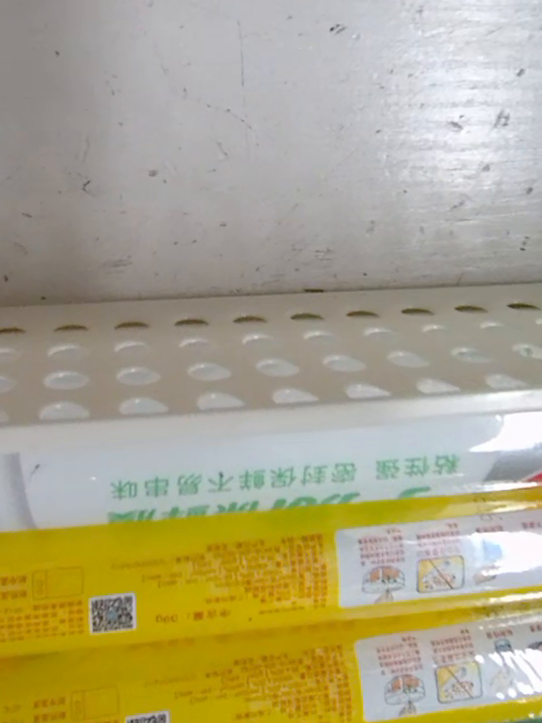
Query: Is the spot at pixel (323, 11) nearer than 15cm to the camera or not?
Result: No.
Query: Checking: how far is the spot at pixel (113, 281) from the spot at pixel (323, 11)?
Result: Somewhere around 9.4cm.
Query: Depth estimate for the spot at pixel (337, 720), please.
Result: Roughly 23.5cm from the viewpoint.
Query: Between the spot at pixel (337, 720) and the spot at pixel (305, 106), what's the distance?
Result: ~17.1cm
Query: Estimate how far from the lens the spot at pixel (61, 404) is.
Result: Around 14.7cm.
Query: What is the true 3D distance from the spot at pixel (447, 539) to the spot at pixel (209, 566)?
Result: Around 6.1cm, point to point.
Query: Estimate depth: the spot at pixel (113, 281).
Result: About 21.3cm.
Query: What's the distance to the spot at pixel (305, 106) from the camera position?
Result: Somewhere near 20.3cm.
